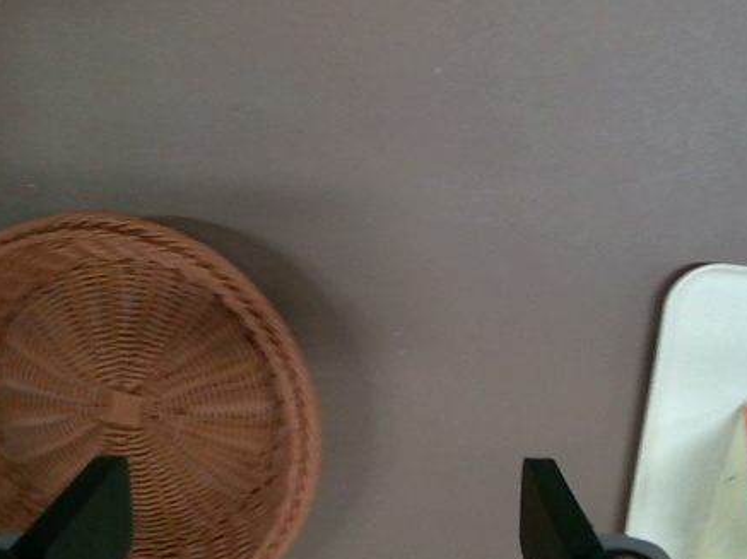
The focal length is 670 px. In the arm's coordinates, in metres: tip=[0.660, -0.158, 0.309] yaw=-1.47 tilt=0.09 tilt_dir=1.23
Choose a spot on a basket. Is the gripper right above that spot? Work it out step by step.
Basket: pixel (81, 337)
Going straight down, the gripper lands at: (397, 271)
Error right in the picture ≈ -0.228 m
Error up in the picture ≈ -0.047 m
Picture right, in the arm's axes = (cos(yaw), sin(yaw)) = (cos(-1.47), sin(-1.47)) = (0.101, -0.995)
Picture up, in the arm's axes = (-sin(yaw), cos(yaw)) = (0.995, 0.101)
Move = error right × picture right + error up × picture up = -0.228 × (0.101, -0.995) + (-0.047) × (0.995, 0.101) = (-0.070, 0.222) m
Goal = tip + move = (0.660, -0.158) + (-0.070, 0.222) = (0.590, 0.064) m
Distance to move = √((-0.070)² + 0.222²) = 0.233 m
Lined up (within 0.02 m)? 0.233 ≥ 0.02, so no
